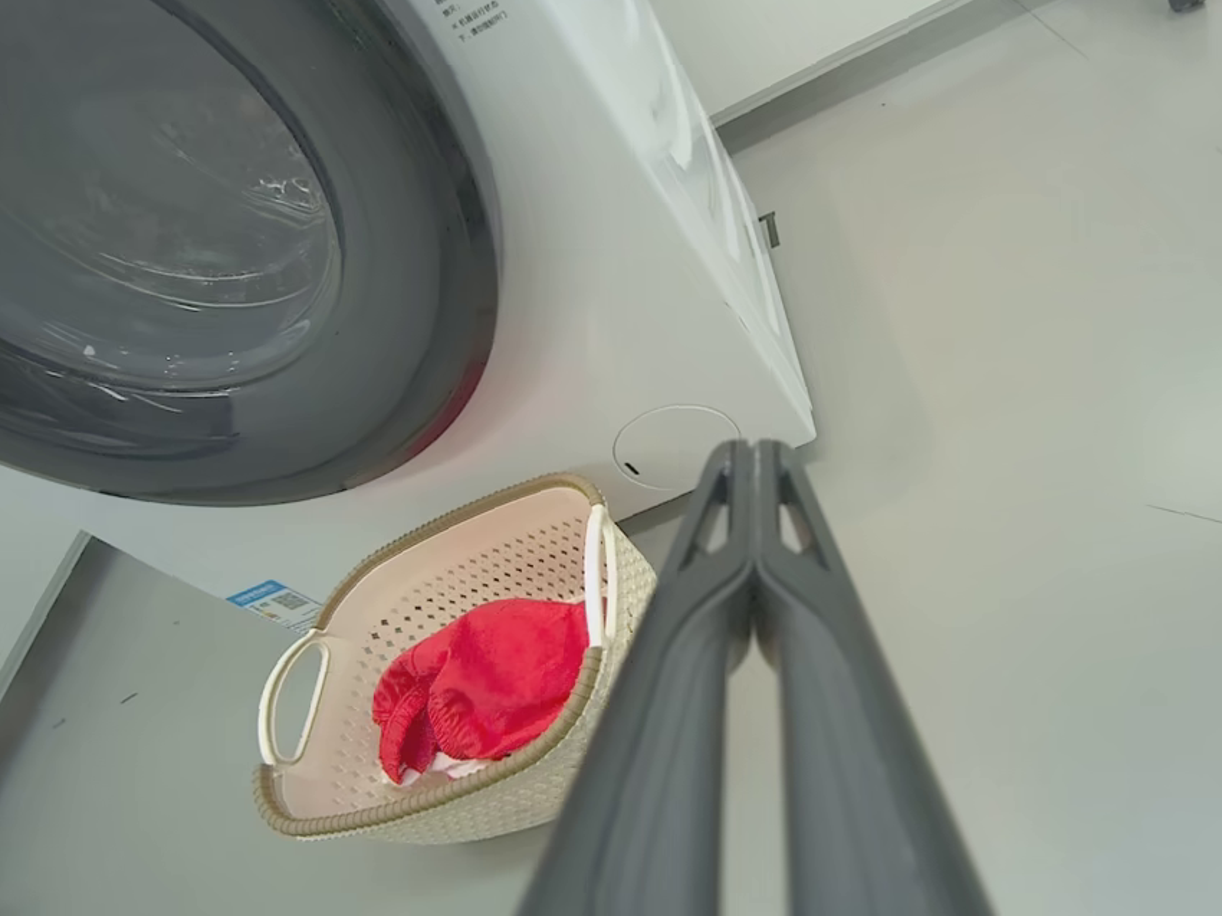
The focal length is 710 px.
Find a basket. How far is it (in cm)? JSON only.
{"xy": [511, 547], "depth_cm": 58.3}
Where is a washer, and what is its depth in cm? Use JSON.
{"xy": [286, 245], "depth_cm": 44.6}
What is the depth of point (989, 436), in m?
0.560
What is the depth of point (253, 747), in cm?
71.3
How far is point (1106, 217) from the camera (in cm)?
64.8
